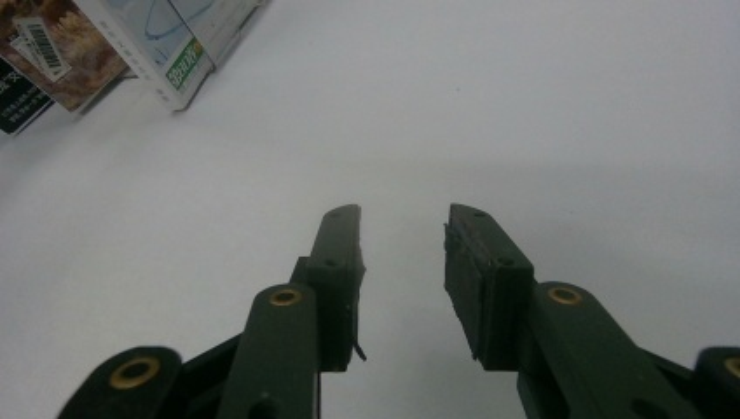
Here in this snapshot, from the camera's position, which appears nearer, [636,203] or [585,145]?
[636,203]

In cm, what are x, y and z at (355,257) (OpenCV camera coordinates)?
(-0.3, 1.0, 8.0)

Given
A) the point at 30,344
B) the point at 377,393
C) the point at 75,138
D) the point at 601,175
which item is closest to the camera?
the point at 377,393

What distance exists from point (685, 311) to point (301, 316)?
126 mm

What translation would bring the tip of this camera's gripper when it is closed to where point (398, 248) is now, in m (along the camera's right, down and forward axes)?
(0.004, 0.008, 0.051)

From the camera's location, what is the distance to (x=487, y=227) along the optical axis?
3.49 inches

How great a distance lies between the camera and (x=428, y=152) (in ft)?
0.622

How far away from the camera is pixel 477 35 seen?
231 millimetres

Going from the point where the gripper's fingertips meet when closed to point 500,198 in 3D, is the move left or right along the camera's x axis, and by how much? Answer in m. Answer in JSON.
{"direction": "right", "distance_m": 0.047}

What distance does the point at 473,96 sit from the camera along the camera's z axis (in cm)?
20.2

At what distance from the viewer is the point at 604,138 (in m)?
0.164

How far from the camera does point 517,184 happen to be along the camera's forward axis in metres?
0.164

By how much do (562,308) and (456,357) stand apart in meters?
0.074

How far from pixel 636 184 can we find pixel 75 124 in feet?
1.344

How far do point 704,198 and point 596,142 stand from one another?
0.044 m

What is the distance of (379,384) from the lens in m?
0.135

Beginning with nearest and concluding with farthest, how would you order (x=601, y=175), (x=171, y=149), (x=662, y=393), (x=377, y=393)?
(x=662, y=393) → (x=377, y=393) → (x=601, y=175) → (x=171, y=149)

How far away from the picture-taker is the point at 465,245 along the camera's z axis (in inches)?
3.44

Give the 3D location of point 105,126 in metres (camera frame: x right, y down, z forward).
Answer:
(-0.217, -0.070, 0.310)

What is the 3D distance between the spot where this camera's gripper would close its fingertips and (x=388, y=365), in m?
0.054

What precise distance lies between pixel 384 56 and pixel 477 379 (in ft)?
0.655

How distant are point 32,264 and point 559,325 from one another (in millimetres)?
295

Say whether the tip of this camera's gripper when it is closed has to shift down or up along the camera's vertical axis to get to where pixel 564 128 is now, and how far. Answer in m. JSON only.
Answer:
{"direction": "up", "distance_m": 0.046}

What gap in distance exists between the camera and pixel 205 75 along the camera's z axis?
297 millimetres

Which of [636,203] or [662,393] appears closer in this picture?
[662,393]

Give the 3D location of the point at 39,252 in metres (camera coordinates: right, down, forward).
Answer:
(-0.210, 0.026, 0.239)
